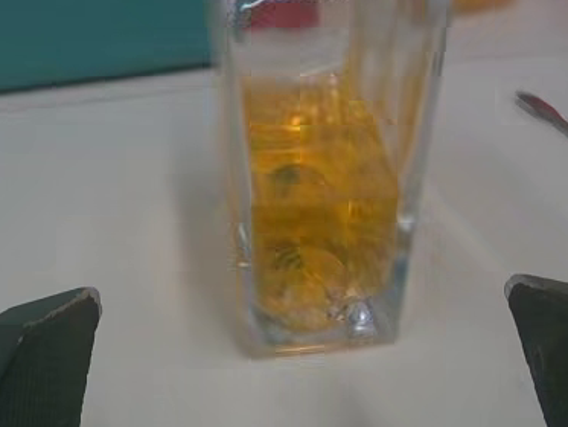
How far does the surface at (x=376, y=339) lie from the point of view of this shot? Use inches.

It's roughly 7.9 inches from the lens.

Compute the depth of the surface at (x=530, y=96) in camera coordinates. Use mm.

336 millimetres.

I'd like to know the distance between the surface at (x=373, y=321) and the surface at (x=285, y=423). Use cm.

Straight line: 4.6 centimetres.

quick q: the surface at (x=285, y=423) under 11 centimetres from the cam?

no

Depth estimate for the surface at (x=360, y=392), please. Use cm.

Close to 18.3 centimetres.

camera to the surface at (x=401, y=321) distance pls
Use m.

Somewhere near 0.207 metres.

